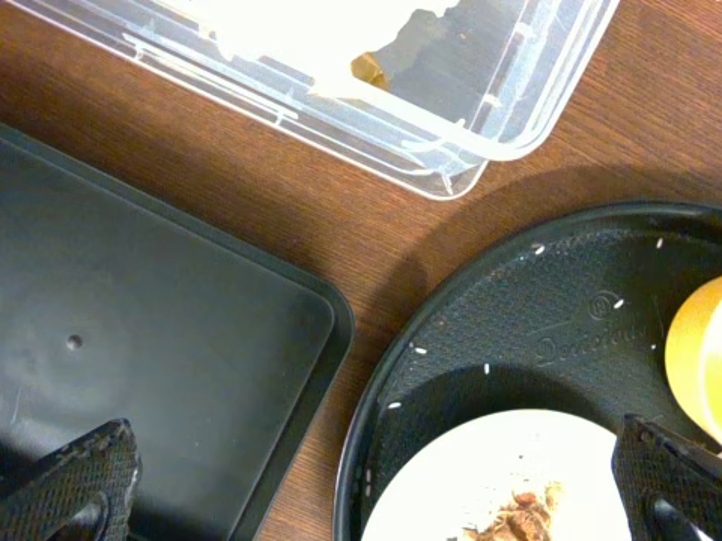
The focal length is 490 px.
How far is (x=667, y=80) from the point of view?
0.298 meters

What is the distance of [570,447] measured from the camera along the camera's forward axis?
278 millimetres

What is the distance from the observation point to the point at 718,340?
28.9 centimetres

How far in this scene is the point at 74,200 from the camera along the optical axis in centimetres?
27.5

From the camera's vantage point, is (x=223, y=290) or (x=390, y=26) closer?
(x=390, y=26)

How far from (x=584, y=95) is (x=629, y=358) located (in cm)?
16.4

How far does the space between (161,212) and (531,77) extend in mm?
216

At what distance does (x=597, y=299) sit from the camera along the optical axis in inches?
11.39

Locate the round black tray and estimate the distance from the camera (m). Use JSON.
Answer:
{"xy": [500, 316], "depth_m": 0.286}

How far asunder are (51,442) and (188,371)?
0.083m

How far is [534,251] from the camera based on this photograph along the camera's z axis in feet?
0.941

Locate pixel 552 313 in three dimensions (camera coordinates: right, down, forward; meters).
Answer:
(0.115, 0.026, 0.288)

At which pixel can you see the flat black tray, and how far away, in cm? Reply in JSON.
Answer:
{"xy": [78, 316], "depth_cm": 27.5}

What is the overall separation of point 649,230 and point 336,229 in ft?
0.622

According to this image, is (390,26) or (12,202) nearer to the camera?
(390,26)

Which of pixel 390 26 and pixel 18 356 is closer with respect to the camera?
pixel 390 26

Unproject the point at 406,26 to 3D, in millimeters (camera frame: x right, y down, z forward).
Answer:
(27, -144, 287)

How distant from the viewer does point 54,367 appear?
0.274 meters

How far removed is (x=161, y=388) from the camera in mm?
276
